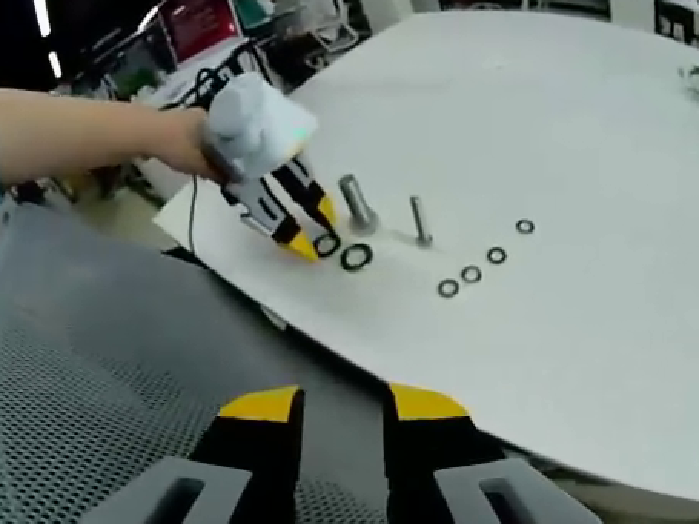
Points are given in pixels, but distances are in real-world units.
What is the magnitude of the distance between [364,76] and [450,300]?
60.3 centimetres

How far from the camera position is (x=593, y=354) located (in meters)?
0.198

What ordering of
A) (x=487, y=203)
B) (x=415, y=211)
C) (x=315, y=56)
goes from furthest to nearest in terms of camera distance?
(x=315, y=56)
(x=487, y=203)
(x=415, y=211)

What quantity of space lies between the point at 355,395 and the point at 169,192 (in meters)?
2.574

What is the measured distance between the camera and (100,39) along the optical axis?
9.229 feet

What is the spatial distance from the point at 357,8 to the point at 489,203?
147.46 inches

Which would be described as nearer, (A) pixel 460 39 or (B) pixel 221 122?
(B) pixel 221 122

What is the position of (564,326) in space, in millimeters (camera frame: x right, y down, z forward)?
(178, 55, 222)

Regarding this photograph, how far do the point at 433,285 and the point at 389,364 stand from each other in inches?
3.30

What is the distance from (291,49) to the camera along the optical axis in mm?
2257

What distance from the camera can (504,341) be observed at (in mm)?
236

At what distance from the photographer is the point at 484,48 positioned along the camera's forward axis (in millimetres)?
592

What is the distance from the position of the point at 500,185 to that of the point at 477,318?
169mm

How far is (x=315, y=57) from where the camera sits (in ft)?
7.436

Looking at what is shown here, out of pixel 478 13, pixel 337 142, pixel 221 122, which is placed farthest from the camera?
pixel 478 13

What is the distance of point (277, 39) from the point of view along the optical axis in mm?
2188

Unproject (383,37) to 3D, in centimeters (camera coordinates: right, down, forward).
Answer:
(12.0, -70.6, 84.7)

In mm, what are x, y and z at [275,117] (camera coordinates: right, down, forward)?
(-52, -103, 211)

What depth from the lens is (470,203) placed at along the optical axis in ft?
1.098

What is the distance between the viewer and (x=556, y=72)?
0.446 m

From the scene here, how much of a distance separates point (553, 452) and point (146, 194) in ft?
11.678

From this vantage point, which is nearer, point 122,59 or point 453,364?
point 453,364

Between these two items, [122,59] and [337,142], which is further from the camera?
[122,59]
